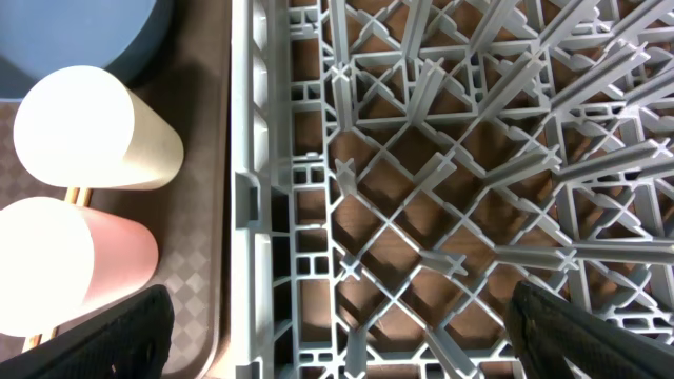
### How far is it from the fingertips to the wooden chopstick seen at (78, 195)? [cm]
28.2 cm

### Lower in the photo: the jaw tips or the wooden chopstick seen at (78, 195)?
the jaw tips

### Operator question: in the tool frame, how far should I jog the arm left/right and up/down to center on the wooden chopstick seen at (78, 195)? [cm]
21.2 cm to the left, 5.1 cm down

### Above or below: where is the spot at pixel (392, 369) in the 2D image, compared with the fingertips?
below

